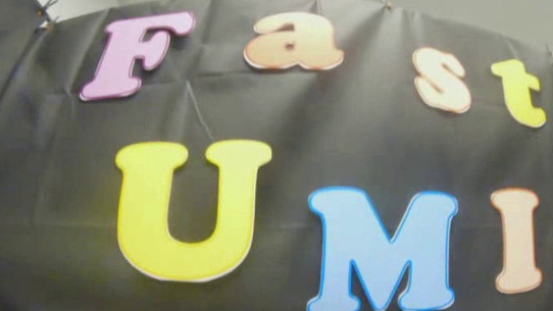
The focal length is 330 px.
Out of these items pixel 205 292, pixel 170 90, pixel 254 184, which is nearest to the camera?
pixel 205 292

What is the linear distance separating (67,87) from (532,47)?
5.302 ft

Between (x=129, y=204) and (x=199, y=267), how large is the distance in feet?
0.760

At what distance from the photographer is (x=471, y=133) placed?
78.4 centimetres

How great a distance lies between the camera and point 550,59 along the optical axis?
0.938 meters

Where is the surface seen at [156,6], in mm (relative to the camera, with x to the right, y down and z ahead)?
(-409, -605, 962)

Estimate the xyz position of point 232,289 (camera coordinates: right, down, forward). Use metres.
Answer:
(-0.097, 0.305, 0.610)

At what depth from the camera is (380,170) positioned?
731 millimetres

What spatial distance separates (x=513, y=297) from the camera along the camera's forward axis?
60.3cm

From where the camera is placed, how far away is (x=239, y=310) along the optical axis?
594 millimetres

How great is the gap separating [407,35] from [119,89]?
2.796 ft

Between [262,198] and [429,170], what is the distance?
0.407 metres

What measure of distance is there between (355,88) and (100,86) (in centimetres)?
69.9

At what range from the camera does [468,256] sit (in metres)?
0.648

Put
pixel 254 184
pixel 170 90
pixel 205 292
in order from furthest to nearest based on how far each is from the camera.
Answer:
pixel 170 90, pixel 254 184, pixel 205 292

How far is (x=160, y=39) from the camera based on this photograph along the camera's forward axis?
89.9 centimetres

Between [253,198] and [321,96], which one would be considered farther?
[321,96]

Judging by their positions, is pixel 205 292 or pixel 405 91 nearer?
pixel 205 292

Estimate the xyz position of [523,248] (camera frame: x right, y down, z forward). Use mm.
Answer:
(653, 236, 647)

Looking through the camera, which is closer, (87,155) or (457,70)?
(87,155)

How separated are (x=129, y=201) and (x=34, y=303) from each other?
396 millimetres

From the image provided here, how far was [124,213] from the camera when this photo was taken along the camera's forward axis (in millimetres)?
668

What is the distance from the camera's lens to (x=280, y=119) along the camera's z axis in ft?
2.554
